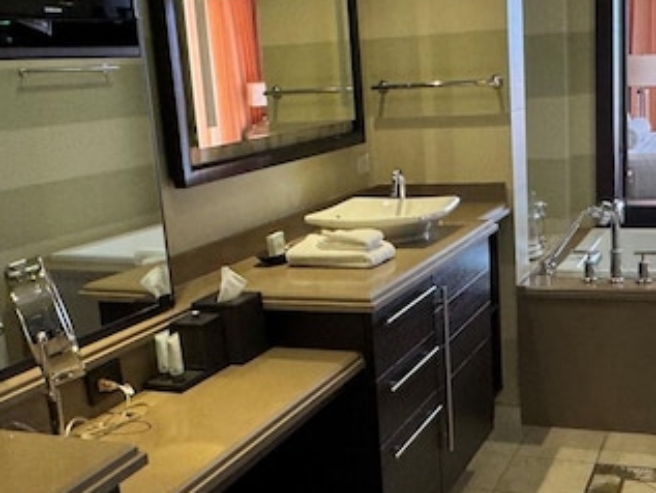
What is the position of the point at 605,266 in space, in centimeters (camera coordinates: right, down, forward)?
(128, 9, 412)

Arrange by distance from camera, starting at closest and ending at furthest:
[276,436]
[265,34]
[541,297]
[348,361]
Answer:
1. [276,436]
2. [348,361]
3. [265,34]
4. [541,297]

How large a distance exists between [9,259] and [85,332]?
0.26 metres

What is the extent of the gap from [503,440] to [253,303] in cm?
154

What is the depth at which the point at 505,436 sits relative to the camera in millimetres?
3397

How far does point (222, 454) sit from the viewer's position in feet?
5.46

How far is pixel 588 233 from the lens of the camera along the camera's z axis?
4.27m

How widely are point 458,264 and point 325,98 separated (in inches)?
31.6

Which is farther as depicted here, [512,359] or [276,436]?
[512,359]

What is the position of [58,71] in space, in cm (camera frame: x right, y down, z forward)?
(-54, -35, 191)

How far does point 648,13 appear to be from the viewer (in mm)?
7885

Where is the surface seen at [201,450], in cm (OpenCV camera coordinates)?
(-23, 37, 169)

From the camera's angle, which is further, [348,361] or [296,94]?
[296,94]

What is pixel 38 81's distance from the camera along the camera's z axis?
1.88m

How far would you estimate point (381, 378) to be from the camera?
2.22 metres

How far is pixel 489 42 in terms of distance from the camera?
325 centimetres

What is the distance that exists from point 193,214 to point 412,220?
64cm

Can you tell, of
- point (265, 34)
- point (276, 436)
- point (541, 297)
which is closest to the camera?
point (276, 436)

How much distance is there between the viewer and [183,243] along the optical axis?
8.06ft

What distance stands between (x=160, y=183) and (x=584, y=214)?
2534mm

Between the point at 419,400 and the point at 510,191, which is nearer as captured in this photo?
the point at 419,400

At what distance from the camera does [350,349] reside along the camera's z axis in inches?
87.1

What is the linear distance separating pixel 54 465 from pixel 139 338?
2.48 ft
